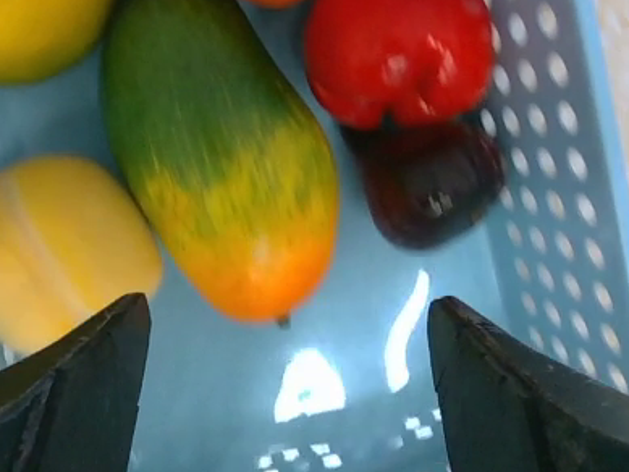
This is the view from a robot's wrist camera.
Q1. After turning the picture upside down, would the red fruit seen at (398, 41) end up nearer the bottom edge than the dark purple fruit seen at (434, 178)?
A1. yes

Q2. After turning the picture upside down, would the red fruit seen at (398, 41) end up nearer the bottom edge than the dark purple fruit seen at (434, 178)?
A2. yes

